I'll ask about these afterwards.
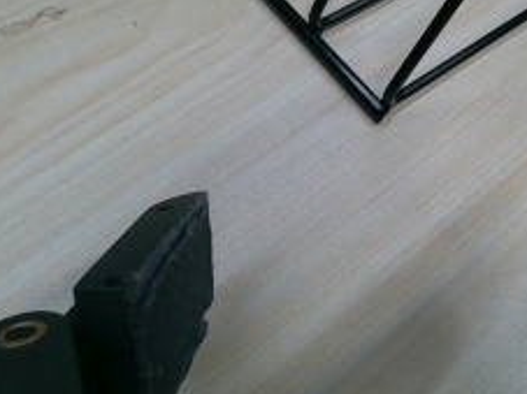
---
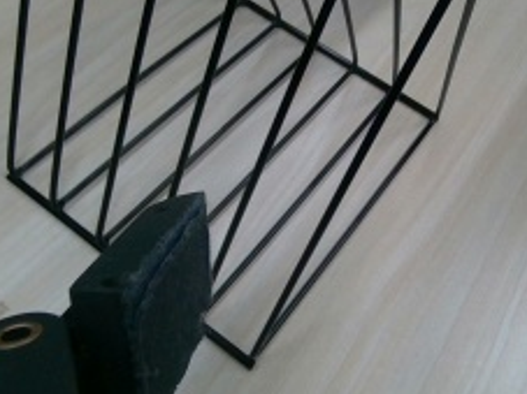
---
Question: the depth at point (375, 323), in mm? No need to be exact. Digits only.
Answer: 251

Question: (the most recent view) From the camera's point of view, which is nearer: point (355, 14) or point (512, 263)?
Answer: point (512, 263)

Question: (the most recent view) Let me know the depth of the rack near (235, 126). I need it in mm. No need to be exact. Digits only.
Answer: 308

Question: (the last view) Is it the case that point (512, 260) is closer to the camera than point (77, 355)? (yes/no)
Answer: no

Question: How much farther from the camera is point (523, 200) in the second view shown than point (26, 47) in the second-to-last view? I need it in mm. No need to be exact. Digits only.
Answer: 137

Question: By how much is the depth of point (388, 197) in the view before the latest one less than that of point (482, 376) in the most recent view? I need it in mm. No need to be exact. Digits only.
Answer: 107

